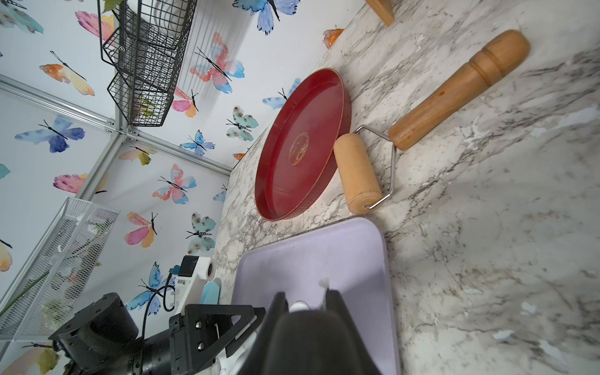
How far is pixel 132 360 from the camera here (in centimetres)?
24.3

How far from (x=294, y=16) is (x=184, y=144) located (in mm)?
612

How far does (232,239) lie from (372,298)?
49.1 centimetres

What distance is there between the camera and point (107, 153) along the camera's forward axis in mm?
682

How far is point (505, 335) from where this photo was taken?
0.436ft

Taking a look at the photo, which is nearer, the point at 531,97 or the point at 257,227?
the point at 531,97

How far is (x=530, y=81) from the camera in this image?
163 millimetres

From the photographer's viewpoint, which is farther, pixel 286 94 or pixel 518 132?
pixel 286 94

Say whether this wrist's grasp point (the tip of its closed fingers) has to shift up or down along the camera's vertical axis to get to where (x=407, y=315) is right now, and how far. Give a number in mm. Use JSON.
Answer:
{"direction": "down", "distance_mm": 53}

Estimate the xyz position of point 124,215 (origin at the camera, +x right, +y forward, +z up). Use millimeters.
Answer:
(-580, 684, -88)

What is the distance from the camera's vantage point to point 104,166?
666mm

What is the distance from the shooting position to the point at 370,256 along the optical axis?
22.6cm

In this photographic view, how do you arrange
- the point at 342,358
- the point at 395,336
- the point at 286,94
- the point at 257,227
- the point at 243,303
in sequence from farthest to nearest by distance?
the point at 286,94 → the point at 257,227 → the point at 243,303 → the point at 395,336 → the point at 342,358

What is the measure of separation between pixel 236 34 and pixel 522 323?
2.080ft

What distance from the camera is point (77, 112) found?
67.3 centimetres

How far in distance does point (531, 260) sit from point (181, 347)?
321mm

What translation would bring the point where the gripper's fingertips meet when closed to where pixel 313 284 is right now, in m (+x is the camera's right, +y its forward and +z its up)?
(0.016, 0.189, -0.074)

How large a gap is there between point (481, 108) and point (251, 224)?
0.48m

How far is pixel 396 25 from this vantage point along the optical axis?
315mm

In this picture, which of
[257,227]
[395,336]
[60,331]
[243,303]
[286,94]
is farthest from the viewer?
[286,94]

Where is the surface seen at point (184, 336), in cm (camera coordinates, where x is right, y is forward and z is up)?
(-13.1, 23.4, -15.7)

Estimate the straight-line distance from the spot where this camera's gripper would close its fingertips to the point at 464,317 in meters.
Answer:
0.14

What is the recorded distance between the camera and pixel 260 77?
0.59m

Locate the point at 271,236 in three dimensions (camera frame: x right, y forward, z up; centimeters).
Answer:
(-6.2, 42.9, -9.5)

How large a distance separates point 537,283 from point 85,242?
0.74m

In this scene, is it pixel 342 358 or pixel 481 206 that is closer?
pixel 342 358

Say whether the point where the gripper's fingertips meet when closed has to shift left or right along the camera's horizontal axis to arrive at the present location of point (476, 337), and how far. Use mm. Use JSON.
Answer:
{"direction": "right", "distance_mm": 119}
